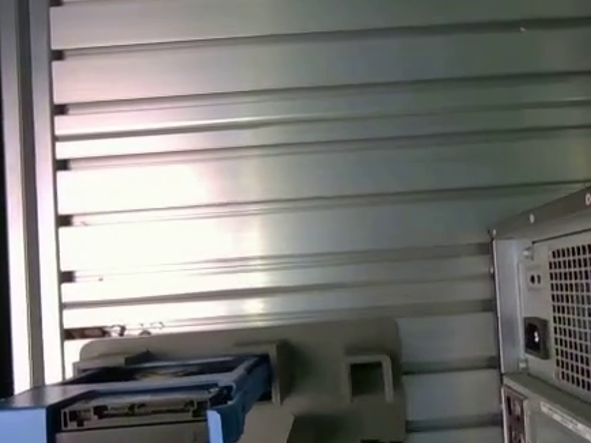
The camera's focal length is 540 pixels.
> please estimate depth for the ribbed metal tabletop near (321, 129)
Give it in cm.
38.5 centimeters
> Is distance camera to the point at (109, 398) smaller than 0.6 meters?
Yes
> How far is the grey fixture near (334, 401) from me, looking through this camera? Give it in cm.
35.7 centimeters
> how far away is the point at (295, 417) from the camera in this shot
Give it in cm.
35.5 centimeters
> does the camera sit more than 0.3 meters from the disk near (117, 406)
No
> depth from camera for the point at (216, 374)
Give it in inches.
10.7 inches
